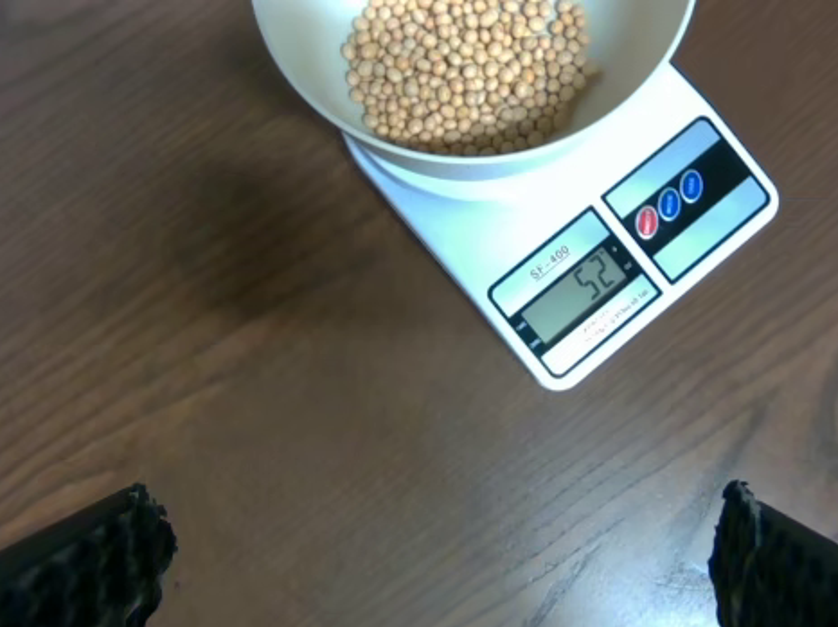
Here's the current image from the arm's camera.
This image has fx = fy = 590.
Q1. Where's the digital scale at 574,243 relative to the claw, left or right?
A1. right

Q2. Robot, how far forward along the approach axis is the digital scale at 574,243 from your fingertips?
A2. 0.203 meters

